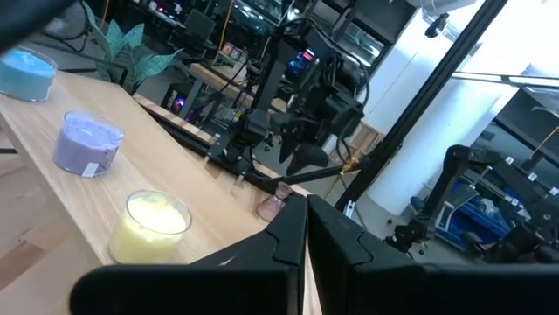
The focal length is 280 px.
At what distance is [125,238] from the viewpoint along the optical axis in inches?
8.02

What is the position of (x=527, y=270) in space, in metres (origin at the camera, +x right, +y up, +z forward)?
(0.031, -0.014, 0.035)

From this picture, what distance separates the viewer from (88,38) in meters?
3.537

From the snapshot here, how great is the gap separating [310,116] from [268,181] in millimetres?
306

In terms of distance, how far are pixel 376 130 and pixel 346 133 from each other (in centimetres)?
425.2

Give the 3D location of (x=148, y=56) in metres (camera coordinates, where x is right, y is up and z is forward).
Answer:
(-0.279, 0.219, 0.593)

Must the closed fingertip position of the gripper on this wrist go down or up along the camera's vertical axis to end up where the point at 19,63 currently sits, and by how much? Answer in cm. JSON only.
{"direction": "up", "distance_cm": 12.3}

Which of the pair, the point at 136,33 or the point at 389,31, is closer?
the point at 136,33

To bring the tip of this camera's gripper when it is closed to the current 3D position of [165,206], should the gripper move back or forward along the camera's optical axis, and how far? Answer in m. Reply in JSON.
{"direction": "forward", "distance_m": 0.120}

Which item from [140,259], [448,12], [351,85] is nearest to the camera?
[140,259]

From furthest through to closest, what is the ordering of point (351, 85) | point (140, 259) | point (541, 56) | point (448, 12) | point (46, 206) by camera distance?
1. point (448, 12)
2. point (541, 56)
3. point (351, 85)
4. point (46, 206)
5. point (140, 259)

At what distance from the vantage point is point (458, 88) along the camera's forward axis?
3587mm

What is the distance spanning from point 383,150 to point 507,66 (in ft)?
12.237

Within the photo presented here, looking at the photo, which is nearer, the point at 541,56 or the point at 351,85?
the point at 351,85

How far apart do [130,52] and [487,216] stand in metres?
4.901

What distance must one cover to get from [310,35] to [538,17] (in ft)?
13.401

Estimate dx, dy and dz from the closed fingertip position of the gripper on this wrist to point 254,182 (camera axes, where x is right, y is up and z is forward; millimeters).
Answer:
(-88, -45, 721)

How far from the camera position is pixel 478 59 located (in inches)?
136.59

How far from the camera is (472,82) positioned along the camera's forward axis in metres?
3.533

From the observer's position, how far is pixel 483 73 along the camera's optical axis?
345.0cm

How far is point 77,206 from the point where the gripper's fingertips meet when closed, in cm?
21.8

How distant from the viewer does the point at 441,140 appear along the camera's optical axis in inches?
145.95

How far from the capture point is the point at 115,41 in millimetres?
569

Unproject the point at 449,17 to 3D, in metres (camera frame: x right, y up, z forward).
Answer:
(2.308, 1.954, 3.841)

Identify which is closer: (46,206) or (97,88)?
(46,206)

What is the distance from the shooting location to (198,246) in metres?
0.265

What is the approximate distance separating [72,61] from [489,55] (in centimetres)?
482.0
